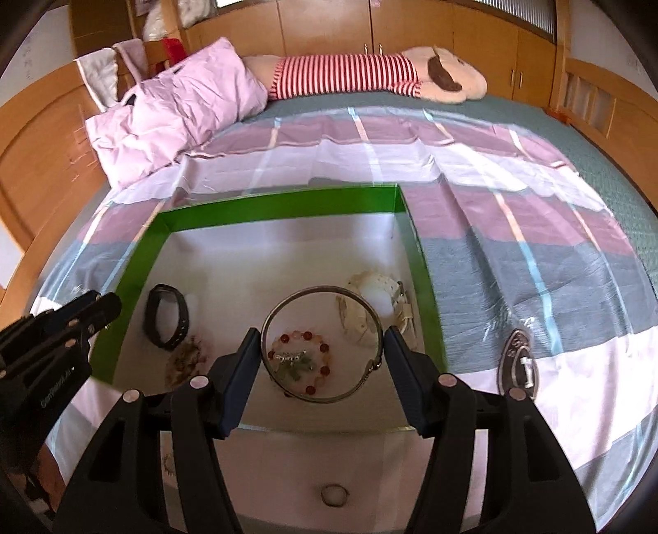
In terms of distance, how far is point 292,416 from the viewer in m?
0.17

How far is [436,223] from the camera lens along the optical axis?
0.947ft

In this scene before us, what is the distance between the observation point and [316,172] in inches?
15.25

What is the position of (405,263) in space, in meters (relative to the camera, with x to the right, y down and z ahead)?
(0.072, -0.004, 0.218)

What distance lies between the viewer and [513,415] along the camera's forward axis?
0.168 ft

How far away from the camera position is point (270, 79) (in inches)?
27.64

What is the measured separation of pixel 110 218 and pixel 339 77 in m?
0.83

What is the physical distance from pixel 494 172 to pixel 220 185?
19.45 inches

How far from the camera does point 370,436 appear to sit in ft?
0.52

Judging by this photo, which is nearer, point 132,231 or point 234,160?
point 132,231

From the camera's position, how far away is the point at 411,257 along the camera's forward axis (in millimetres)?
199

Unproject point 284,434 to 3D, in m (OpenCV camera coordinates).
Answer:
(-0.031, 0.130, 0.166)

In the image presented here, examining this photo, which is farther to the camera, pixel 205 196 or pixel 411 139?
pixel 411 139

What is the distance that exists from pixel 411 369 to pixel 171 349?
0.759 feet

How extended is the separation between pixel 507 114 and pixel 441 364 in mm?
1001

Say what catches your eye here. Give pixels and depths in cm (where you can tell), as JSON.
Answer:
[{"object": "thin metal bangle", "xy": [323, 294]}, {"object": "plain ring", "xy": [334, 495]}, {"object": "striped plush toy", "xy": [370, 76], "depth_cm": 70.0}, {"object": "black watch", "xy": [167, 316], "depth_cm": 24.1}, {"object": "red-beaded bracelet", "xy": [302, 362]}, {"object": "green-walled box", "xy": [284, 206], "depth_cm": 24.7}]

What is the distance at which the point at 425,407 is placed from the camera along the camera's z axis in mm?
69

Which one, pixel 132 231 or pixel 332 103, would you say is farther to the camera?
pixel 332 103
